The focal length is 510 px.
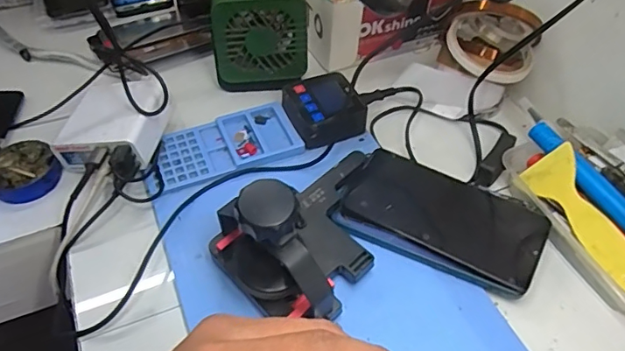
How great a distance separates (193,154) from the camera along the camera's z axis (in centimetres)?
48.0

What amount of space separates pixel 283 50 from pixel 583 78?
0.291 meters

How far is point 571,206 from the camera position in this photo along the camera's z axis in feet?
1.420

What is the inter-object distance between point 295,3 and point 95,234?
0.284 metres

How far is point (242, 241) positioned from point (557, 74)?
0.347 metres

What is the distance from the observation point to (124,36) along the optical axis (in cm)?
63.5

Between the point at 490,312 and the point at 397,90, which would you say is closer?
the point at 490,312

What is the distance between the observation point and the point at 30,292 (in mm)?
482

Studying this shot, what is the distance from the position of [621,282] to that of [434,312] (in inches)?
5.77

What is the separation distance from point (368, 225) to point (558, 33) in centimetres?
26.5

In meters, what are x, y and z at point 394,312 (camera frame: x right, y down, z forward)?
(0.061, 0.101, 0.388)

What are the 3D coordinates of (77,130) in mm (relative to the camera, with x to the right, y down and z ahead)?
(-215, -41, 451)

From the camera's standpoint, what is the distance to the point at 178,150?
1.571 ft

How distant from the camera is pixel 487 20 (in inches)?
19.44

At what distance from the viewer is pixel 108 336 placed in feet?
1.251

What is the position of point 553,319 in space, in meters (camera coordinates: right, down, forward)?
(0.183, 0.108, 0.401)

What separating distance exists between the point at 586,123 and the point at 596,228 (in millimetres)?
118

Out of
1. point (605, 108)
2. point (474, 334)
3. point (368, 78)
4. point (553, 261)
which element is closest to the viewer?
point (474, 334)

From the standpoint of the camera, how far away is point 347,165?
1.466ft

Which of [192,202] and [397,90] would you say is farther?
[397,90]

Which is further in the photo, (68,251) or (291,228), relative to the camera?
(68,251)

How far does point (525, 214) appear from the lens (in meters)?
0.433

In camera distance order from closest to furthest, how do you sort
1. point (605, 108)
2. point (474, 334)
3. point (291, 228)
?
point (291, 228)
point (474, 334)
point (605, 108)
